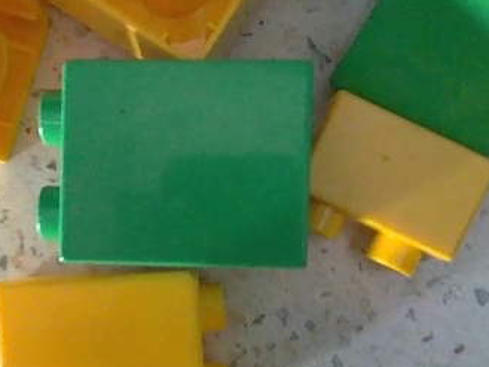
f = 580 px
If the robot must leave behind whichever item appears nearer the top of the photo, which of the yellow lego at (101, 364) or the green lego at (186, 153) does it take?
The yellow lego
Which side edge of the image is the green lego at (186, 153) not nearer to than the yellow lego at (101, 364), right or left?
Left
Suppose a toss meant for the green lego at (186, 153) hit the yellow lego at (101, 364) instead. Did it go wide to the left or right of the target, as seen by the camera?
Left
